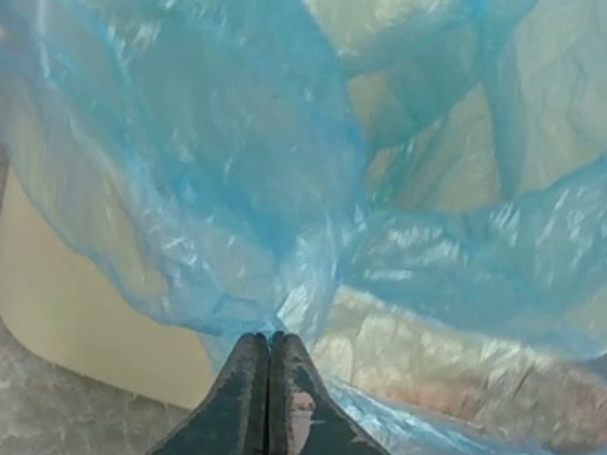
- range to the point at (19, 370) (meters): 0.41
- Euclidean the point at (97, 406)–the point at (364, 454) (meters): 0.36
- depth of the point at (17, 271) (meters): 0.38
